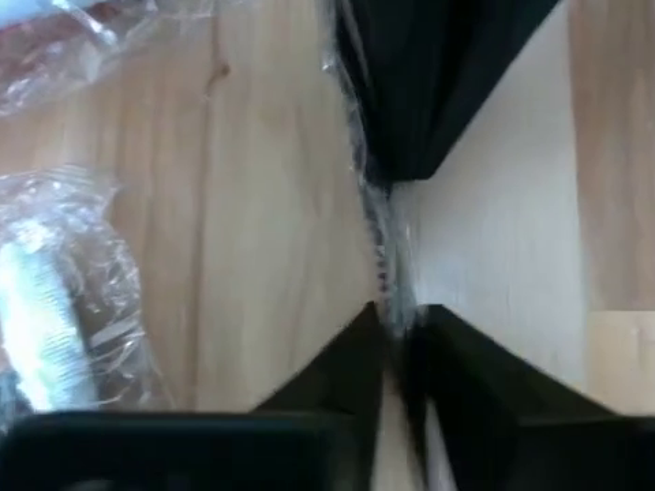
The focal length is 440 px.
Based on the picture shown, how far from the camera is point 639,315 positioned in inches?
3.67

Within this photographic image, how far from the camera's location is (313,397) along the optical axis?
0.063 m

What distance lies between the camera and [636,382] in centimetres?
9.2

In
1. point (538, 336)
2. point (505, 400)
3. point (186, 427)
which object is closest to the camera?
point (186, 427)

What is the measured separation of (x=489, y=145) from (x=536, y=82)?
19 mm

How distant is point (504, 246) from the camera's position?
0.096 meters

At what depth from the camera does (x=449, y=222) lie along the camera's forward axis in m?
0.097

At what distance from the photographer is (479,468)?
67 mm

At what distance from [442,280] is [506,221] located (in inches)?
0.79

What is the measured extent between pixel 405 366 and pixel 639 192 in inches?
2.63

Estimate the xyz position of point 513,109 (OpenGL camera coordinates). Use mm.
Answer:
(43, 31, -98)

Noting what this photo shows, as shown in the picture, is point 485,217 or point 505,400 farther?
point 485,217

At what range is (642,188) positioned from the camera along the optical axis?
9.6 cm

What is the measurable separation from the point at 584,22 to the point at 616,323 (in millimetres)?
71

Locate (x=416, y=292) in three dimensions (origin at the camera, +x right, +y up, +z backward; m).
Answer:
(0.020, -0.010, -0.095)

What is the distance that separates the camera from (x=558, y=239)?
0.313 feet
